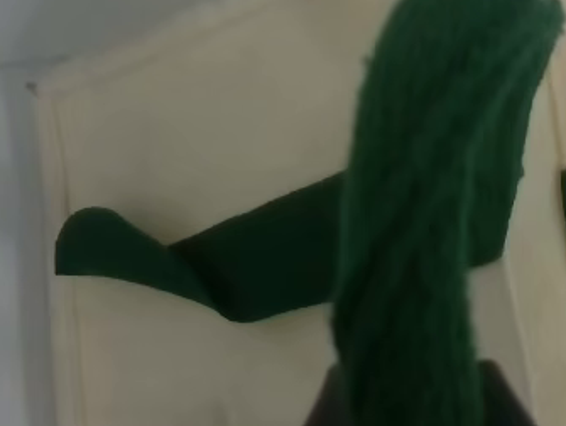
**Compute the depth of point [235, 349] in camera coordinates. Don't use digits.**
Forty-one centimetres.

**How far is point [190, 223] located from point [2, 311]? Don't use digits.**
Ten centimetres.

**What's the range from the camera to point [198, 222]? Don't use digits.**
Forty-two centimetres.

**How far into the scene is point [46, 4], counting from the camera? Don't use digits.**
Forty-eight centimetres.

**What depth does the camera see point [166, 210] at? Don't use digits.**
Forty-three centimetres.

**Let me know the depth of point [2, 311]. Don't use digits.**
Forty-six centimetres.

**What's the camera depth reading for point [190, 223]? Don't use digits.**
Forty-two centimetres.

**Estimate the camera's range to point [179, 4]. Don't use digits.**
Forty-eight centimetres.

